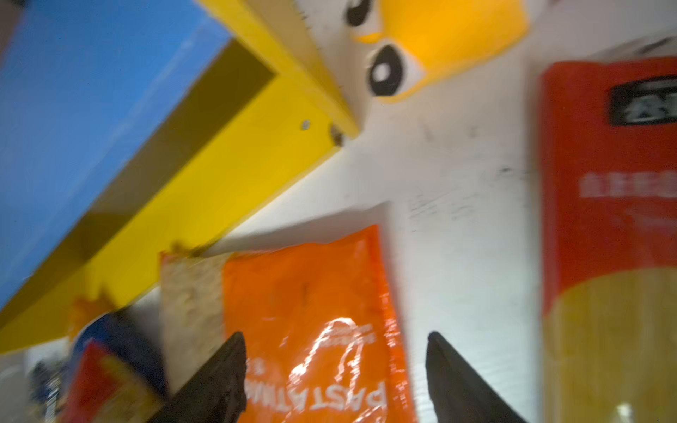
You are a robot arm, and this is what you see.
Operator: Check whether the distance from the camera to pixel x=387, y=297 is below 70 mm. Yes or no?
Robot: no
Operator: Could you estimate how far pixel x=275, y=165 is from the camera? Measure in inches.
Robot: 9.5 in
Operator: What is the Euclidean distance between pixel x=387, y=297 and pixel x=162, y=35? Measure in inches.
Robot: 7.3 in
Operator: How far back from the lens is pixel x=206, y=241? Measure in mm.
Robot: 278 mm
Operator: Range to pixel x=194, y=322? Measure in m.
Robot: 0.231 m
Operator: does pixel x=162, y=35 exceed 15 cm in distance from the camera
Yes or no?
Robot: no
